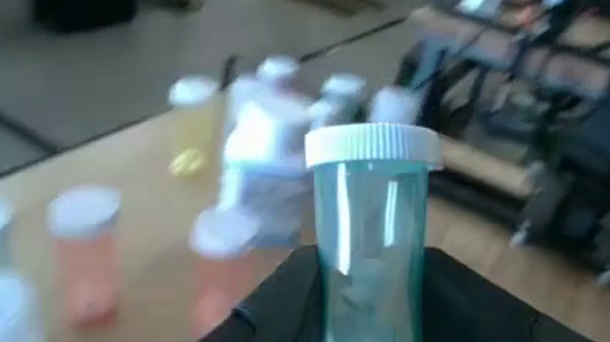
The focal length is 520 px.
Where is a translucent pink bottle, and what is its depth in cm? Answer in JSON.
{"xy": [87, 205], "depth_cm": 21.7}
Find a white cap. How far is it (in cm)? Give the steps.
Position in the image: (367, 141)
Edges: (306, 144), (439, 146)
Size in the image = sqrt((439 - 306)^2 + (146 - 144)^2) = 133 px
Real size ≈ 2.5 cm
Distance = focal length * real size / size in the image = 520 * 2.5 / 133 = 9.8 cm
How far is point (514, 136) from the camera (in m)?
2.363
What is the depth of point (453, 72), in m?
2.103
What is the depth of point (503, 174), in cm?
76.4
